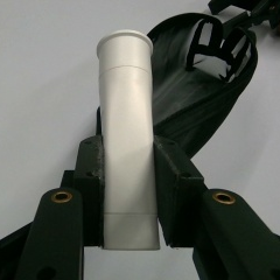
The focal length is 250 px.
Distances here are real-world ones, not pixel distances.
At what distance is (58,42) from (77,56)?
0.041 meters

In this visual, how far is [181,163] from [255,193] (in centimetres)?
16.8

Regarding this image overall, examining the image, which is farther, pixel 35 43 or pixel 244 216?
pixel 35 43

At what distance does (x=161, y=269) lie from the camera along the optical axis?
171mm

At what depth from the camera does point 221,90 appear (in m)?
0.178

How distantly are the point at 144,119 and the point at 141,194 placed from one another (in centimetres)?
3.2

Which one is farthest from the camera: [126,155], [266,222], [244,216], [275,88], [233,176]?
[275,88]

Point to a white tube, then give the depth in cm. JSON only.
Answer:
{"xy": [126, 123], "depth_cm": 10.5}

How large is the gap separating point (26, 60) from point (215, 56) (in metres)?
0.225

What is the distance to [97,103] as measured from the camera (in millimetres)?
262

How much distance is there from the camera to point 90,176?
7.6 cm

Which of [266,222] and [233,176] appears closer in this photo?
[266,222]

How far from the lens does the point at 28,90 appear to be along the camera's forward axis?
258 millimetres

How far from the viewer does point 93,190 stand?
7.6cm

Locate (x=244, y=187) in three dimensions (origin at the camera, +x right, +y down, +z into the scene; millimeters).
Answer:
(87, 40, 227)

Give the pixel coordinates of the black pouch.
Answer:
(201, 98)

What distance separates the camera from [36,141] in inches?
8.49

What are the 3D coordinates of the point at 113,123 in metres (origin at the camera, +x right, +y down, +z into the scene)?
(-0.011, -0.007, 0.106)

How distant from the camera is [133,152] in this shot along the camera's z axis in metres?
0.098
